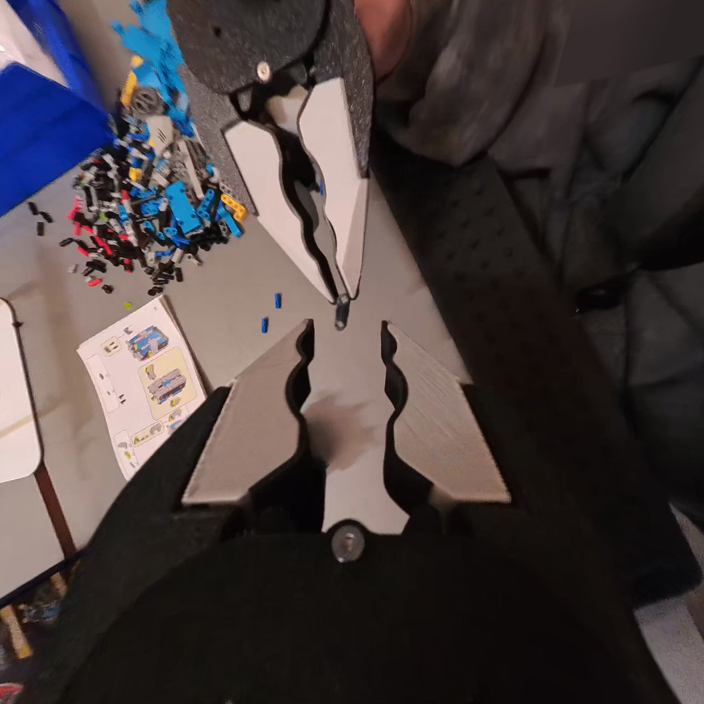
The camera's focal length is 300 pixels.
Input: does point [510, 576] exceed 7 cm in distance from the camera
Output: no
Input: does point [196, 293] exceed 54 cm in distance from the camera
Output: no
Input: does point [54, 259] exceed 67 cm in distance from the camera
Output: no
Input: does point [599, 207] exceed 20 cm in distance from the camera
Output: yes
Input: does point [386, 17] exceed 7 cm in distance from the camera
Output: yes
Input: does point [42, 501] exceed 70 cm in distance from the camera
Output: no
